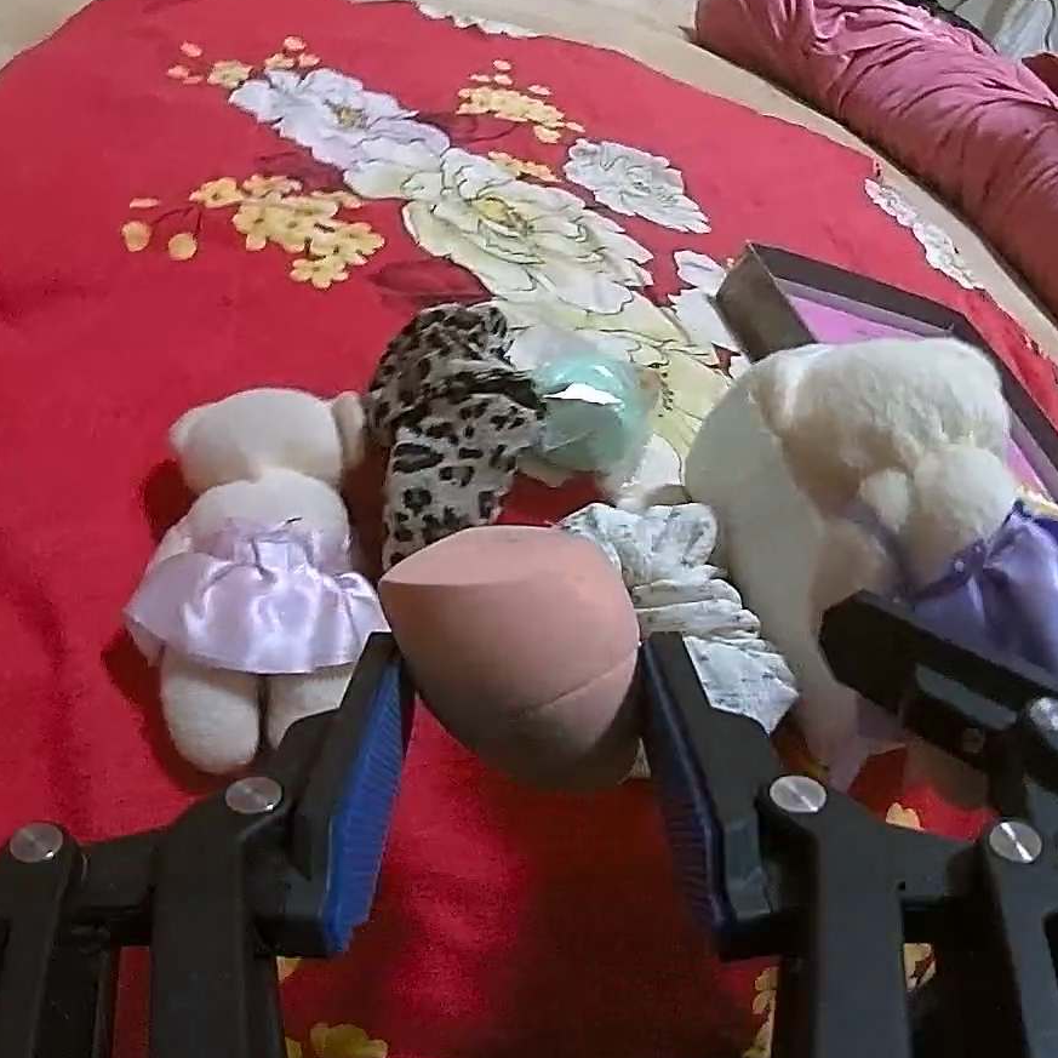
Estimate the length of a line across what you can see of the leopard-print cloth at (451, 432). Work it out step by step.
Physical span ≈ 4.5 cm
Edge pixels: (372, 441), (541, 423)
Apparent span = √((541 - 372)² + (441 - 423)²) = 170 px
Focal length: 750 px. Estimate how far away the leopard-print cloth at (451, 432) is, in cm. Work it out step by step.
Distance from the camera = focal length × physical span / apparent span = 750 × 4.5 / 170 = 19.9 cm
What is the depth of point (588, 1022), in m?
0.153
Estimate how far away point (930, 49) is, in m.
0.961
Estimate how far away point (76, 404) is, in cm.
20.8
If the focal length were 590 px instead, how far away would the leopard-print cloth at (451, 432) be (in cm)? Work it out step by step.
Distance from the camera = focal length × physical span / apparent span = 590 × 4.5 / 170 = 15.6 cm
